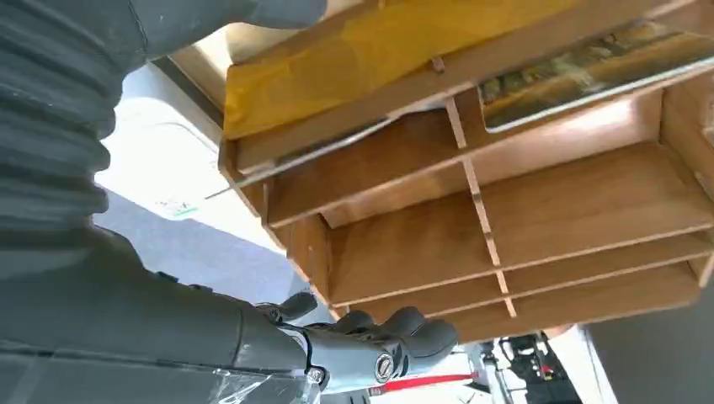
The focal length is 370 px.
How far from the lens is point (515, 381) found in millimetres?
1924

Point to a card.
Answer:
[588,75]
